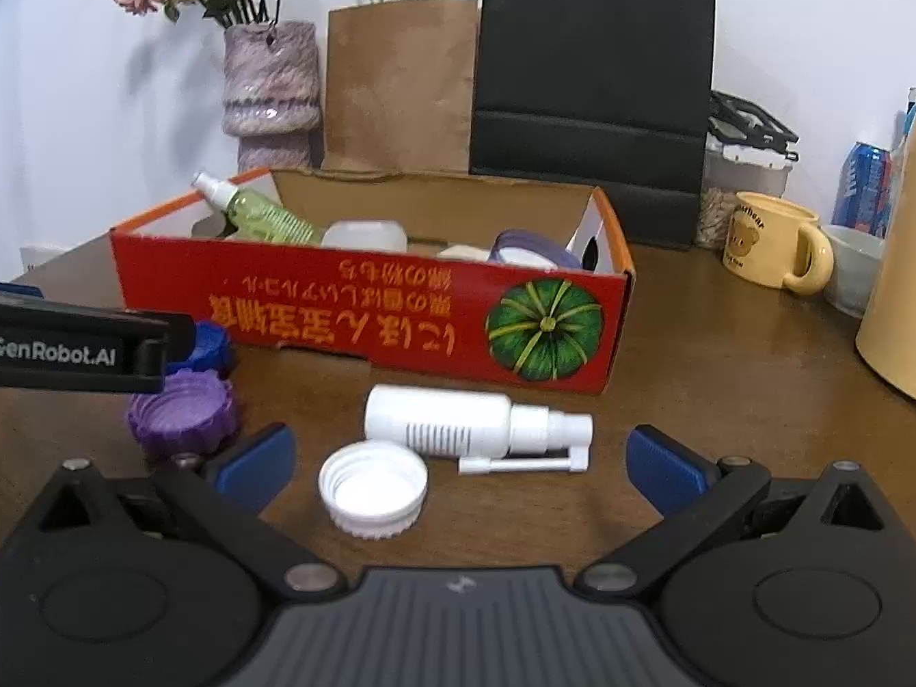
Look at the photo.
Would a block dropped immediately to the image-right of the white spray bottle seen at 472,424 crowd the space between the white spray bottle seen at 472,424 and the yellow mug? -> yes
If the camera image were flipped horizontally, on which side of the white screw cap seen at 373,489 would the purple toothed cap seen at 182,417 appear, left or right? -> right
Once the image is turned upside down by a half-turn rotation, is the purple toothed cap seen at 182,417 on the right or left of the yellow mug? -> right
